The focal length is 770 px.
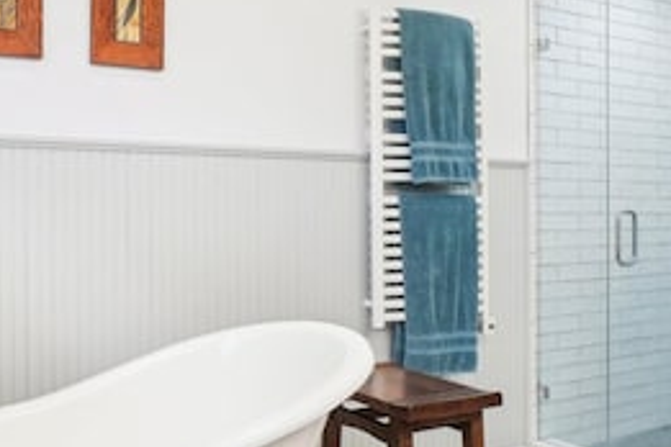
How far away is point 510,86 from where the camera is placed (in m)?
3.43

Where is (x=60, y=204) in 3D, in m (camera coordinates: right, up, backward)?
(-0.86, 0.06, -2.30)

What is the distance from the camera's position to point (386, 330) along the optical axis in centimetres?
306

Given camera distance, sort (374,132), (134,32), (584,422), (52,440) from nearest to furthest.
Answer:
(52,440), (134,32), (374,132), (584,422)

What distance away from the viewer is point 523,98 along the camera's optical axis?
348cm

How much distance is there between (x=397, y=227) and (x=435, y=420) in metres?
0.98

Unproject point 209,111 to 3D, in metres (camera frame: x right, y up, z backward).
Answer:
(-0.44, 0.39, -2.64)

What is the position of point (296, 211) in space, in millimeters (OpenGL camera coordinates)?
(-152, 44, -2830)

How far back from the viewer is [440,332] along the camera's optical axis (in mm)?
3060

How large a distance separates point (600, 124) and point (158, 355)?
2396mm

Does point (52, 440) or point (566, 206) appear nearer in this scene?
point (52, 440)

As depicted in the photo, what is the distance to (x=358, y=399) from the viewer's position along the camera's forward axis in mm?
2269

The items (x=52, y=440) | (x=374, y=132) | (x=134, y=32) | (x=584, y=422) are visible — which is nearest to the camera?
(x=52, y=440)

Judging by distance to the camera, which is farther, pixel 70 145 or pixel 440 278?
pixel 440 278

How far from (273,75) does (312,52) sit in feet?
0.62

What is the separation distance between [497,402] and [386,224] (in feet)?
2.89

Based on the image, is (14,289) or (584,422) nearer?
(14,289)

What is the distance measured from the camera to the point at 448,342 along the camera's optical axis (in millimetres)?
3078

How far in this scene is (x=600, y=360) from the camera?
3716 mm

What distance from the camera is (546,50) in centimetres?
352

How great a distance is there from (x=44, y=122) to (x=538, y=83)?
2166 mm

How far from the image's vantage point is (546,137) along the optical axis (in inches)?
139

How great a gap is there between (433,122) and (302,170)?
0.55 m
